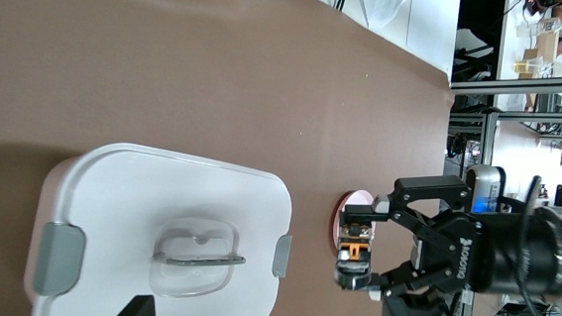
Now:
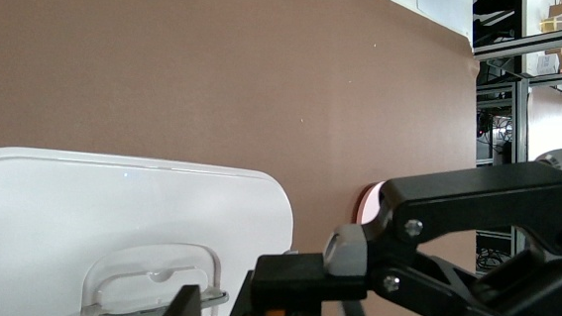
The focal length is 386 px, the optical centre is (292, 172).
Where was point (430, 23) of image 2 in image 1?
[415, 59]
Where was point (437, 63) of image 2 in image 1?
[417, 94]
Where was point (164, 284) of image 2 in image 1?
[202, 246]
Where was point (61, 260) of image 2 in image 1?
[146, 220]
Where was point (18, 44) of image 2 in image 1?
[107, 60]
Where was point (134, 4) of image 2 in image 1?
[188, 34]
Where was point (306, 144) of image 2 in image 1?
[302, 153]
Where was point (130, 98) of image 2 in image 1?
[177, 105]
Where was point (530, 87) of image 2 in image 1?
[499, 120]
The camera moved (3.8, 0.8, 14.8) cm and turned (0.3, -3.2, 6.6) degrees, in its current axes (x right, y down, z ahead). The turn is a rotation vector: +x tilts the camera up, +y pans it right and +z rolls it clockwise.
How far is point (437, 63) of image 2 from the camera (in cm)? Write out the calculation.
Same point in image 1: (417, 94)
Lens distortion: small
Without the rotation = (417, 94) rotated by (-0.3, 3.2, -6.6) degrees = (431, 79)
Parallax in y = 79 − 63 = 16 px
Pixels from centre = 79 − 172 = -93 px
Depth = (focal length × move down − pixels from centre × move ahead) ÷ parallax = (386 × 0.8 − (-93) × 14.8) ÷ 16 = (308.8 − (-1376.4)) ÷ 16 = 1685.2 ÷ 16 = 105.3 cm
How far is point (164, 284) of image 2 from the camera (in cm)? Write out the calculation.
Same point in image 1: (202, 246)
Lens distortion: small
Without the rotation = (202, 246) rotated by (-0.3, 3.2, -6.6) degrees = (233, 256)
Parallax in x = 233 − 164 = 69 px
Pixels from centre = 233 − 292 = -59 px
Depth = (focal length × move right − pixels from centre × move ahead) ÷ parallax = (386 × 3.8 − (-59) × 14.8) ÷ 69 = (1466.8 − (-873.2)) ÷ 69 = 2340 ÷ 69 = 33.9 cm
